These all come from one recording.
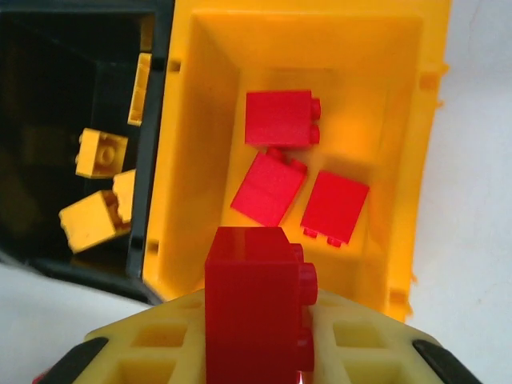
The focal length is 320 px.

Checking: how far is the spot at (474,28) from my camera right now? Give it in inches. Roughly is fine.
7
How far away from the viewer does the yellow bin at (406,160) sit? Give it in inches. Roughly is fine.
5
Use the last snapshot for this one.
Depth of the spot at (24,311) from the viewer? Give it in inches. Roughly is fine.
11
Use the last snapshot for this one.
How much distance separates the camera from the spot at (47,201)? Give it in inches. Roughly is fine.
9
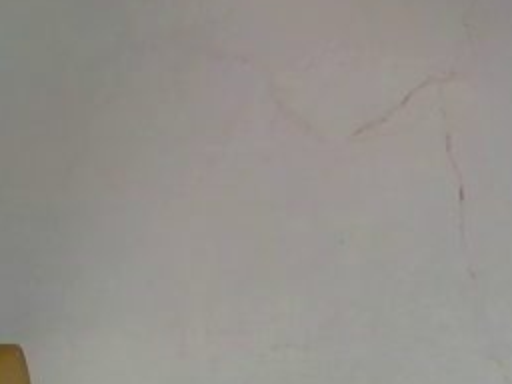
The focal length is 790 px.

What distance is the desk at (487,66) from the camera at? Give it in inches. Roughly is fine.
9
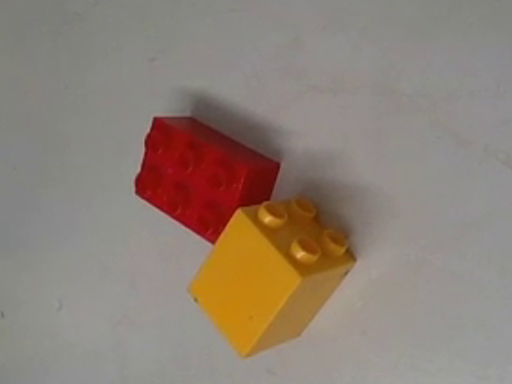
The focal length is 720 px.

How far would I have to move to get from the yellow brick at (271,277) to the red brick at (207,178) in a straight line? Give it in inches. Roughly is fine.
2
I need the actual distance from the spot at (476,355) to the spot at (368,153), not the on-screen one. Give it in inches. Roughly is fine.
3
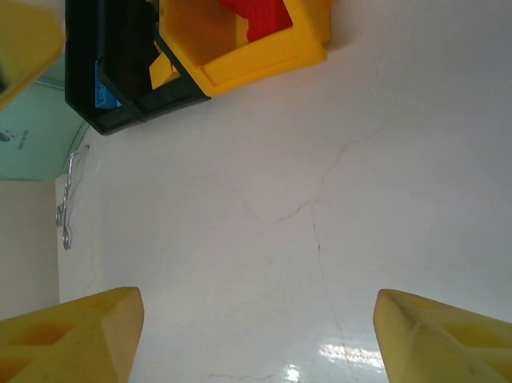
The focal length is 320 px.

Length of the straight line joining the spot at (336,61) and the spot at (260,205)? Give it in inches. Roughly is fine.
5
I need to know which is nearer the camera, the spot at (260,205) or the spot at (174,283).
spot at (260,205)
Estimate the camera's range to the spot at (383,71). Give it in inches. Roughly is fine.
8
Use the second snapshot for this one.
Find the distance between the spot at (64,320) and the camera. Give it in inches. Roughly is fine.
17
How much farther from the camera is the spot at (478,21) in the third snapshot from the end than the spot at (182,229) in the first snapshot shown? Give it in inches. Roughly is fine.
2
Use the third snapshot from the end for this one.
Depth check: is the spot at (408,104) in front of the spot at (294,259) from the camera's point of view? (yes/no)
yes
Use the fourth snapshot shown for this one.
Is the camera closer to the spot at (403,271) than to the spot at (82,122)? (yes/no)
yes
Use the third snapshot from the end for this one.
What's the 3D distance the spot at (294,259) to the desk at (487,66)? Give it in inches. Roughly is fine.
4
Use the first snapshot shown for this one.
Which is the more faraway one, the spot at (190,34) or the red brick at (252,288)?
spot at (190,34)
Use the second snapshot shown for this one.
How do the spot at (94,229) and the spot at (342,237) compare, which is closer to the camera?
spot at (342,237)
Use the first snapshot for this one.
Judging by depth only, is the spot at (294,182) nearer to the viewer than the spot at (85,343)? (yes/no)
no
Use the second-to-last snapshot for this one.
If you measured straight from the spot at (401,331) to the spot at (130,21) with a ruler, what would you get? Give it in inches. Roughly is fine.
7
